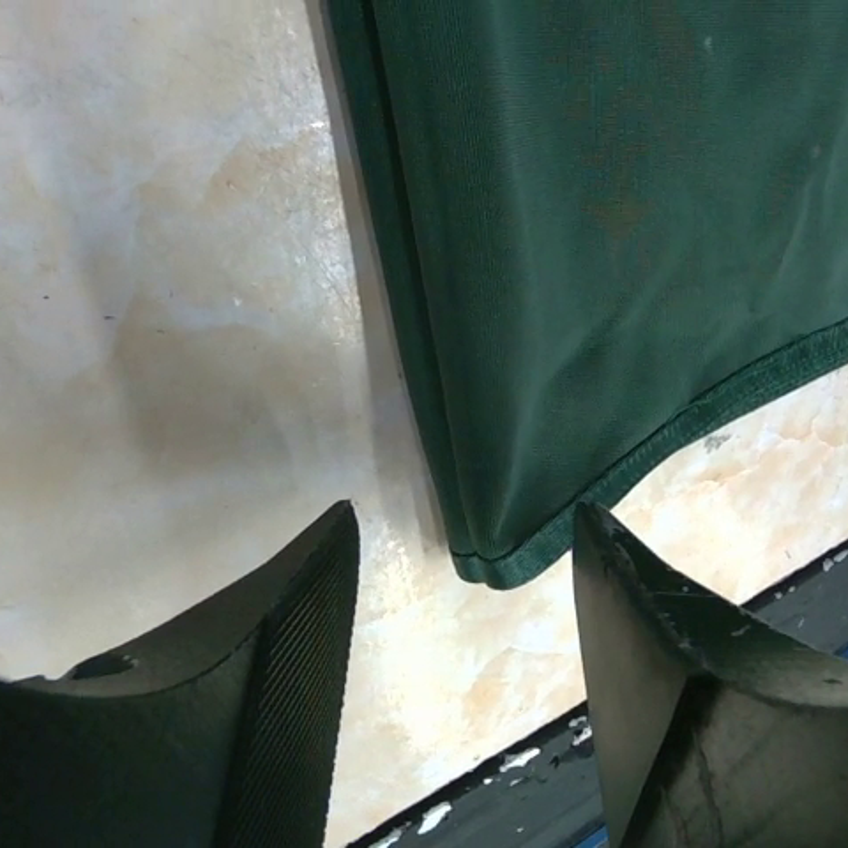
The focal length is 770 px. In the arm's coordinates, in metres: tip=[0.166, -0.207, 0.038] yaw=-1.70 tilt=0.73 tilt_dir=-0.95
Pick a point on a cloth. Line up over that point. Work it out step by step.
Cloth: at (705, 189)
Spot straight below the gripper: (397, 468)
Offset right in the picture ≈ 0.082 m
Offset up in the picture ≈ 0.056 m
Picture right, in the arm's axes = (cos(yaw), sin(yaw)) = (cos(-1.70), sin(-1.70)) = (-0.129, -0.992)
Picture up, in the arm's axes = (-sin(yaw), cos(yaw)) = (0.992, -0.129)
Move = offset right · picture right + offset up · picture up = 0.082 · (-0.129, -0.992) + 0.056 · (0.992, -0.129) = (0.045, -0.089) m
Goal = tip + move = (0.166, -0.207) + (0.045, -0.089) = (0.211, -0.296) m
Length of the move = √(0.045² + (-0.089)²) = 0.100 m
Lined up before moving (within 0.02 m)? 0.100 ≥ 0.02, so no
